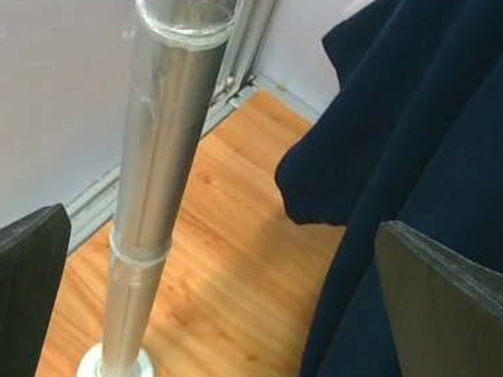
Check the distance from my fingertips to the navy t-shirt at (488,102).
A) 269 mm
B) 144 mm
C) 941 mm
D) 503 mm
B
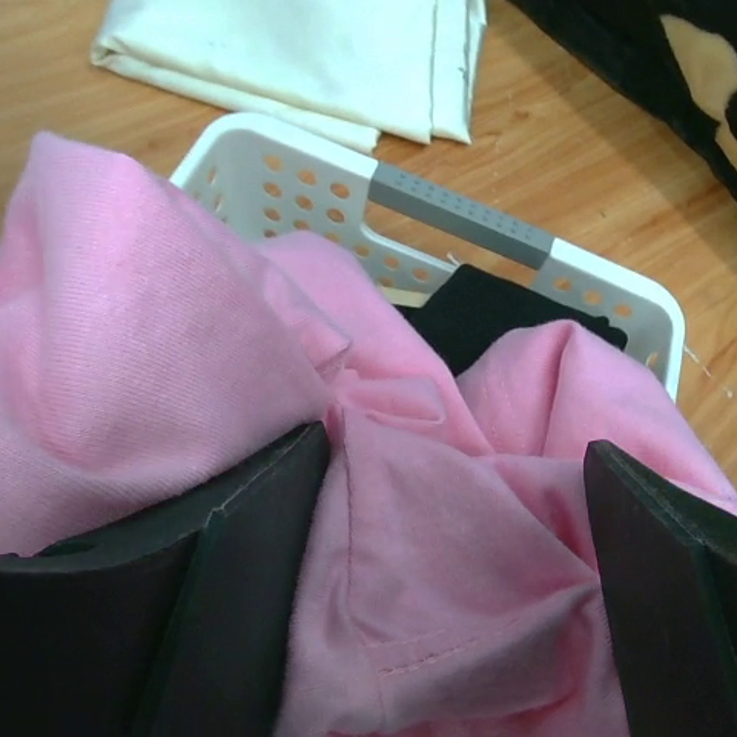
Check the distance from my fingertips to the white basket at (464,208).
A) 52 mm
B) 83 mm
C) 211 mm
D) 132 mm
D
